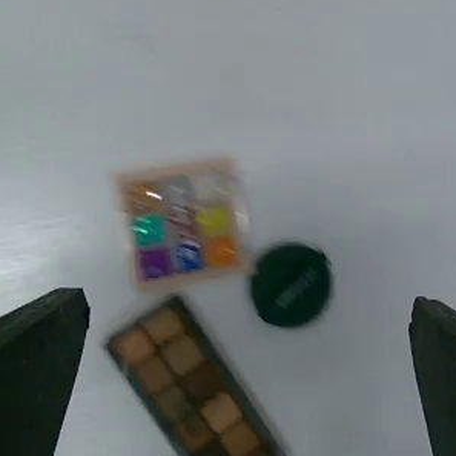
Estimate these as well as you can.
<question>How wide is the dark green compact, for grasping purposes? Answer in metres.</question>
<answer>About 0.050 m.</answer>
<question>Next, the distance between the brown palette located at <165, 353> and the dark green compact located at <290, 284>. Answer in metres.</question>
<answer>roughly 0.084 m</answer>
<question>Let me know the depth of the dark green compact. Answer in metres.</question>
<answer>0.363 m from the camera.</answer>
